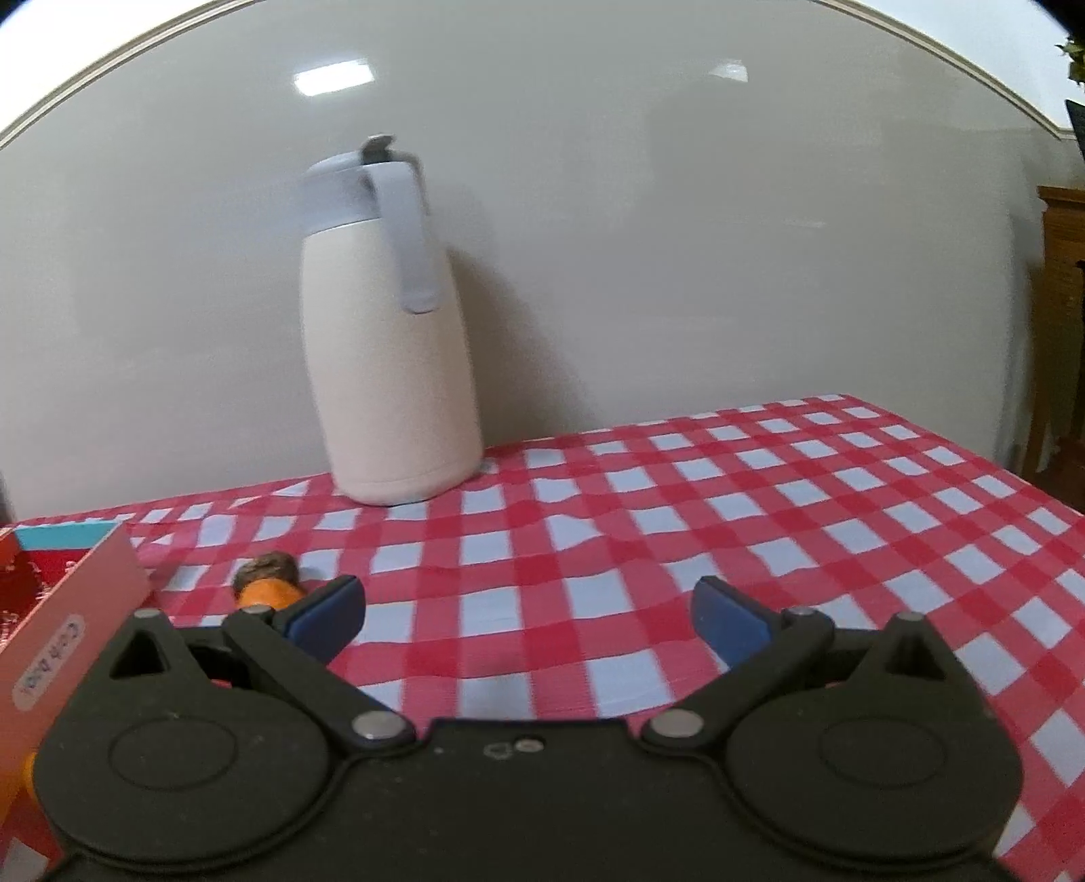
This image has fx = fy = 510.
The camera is 16.5 centimeters above the tabletop.
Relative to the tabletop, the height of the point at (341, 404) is 8.2 centimeters.
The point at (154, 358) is 14.4 centimeters above the tabletop.
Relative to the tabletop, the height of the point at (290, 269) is 19.4 centimeters.
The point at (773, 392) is 0.0 centimeters above the tabletop.
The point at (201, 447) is 3.4 centimeters above the tabletop.
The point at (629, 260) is 15.3 centimeters above the tabletop.
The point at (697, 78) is 35.9 centimeters above the tabletop.
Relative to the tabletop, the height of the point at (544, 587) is 0.0 centimeters.
